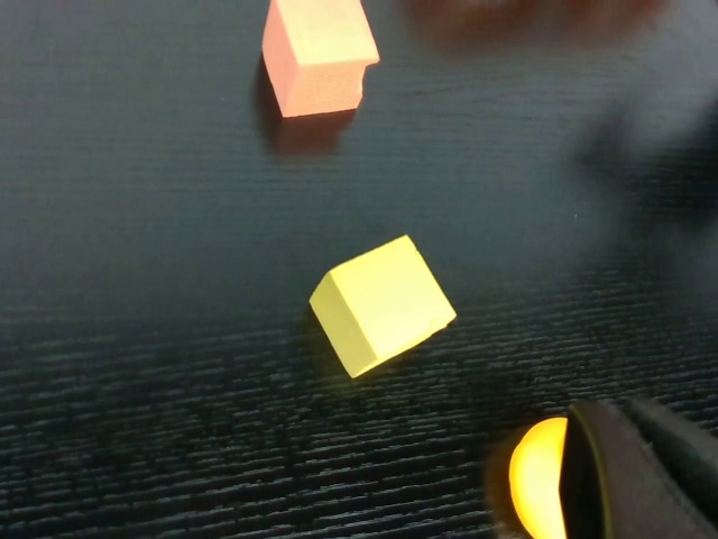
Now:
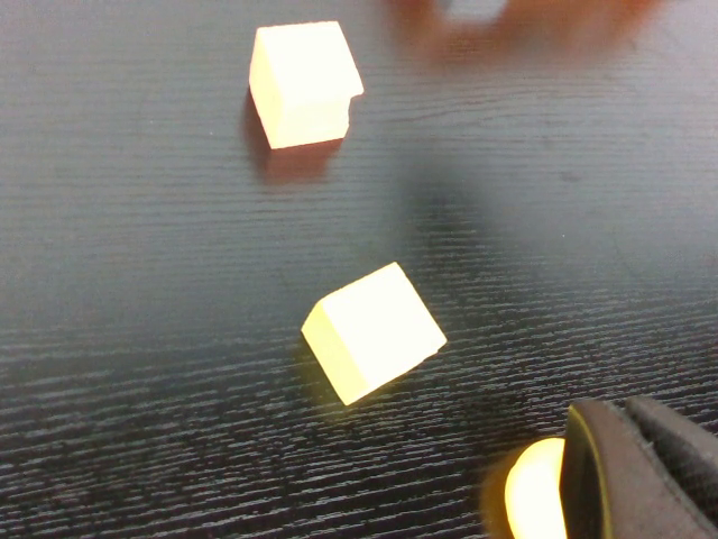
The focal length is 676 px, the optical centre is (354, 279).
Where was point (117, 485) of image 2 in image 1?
[120, 450]
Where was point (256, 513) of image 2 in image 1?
[259, 482]
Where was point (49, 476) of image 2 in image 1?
[53, 439]
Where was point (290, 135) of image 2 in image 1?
[302, 102]
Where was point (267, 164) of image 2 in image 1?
[277, 133]
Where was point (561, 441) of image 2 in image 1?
[565, 424]
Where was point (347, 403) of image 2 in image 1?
[353, 376]
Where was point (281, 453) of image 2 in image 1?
[285, 423]
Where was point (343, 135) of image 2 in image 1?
[356, 106]
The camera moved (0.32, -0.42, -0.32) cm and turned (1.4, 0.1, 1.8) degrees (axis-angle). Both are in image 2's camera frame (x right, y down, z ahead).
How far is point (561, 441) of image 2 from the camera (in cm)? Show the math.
Same point in image 1: (565, 424)
Lens distortion: small
With the camera's turn undone = (565, 424) rotated by (-1.4, -0.1, -1.8) degrees = (570, 435)
Shift in x = 570 - 561 = 9 px, too small to triangulate
Estimated depth ≈ 26.8 cm
